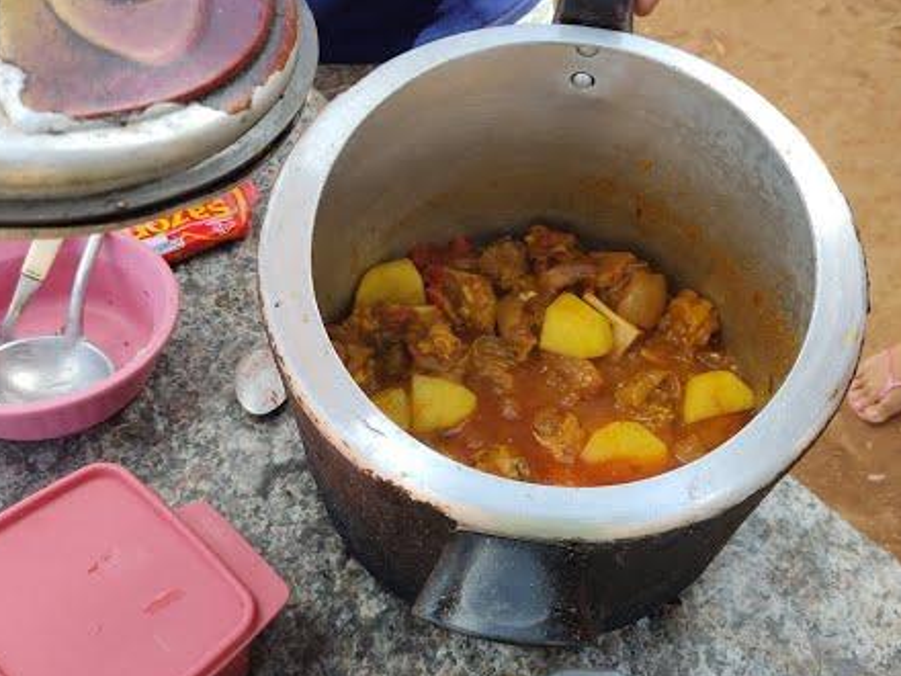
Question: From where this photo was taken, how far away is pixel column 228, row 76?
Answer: Its depth is about 18.9 inches.

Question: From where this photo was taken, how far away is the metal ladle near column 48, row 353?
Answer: Looks like 30.5 inches.

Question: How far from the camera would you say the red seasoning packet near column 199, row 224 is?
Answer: About 33.0 inches from the camera.

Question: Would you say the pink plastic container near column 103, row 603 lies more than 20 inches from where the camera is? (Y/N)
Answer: Y.

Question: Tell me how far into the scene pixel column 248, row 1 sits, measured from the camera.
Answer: Pixel column 248, row 1 sits about 19.4 inches away.

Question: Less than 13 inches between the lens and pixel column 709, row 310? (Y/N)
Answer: N.

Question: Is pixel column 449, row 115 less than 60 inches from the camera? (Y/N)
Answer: Y.

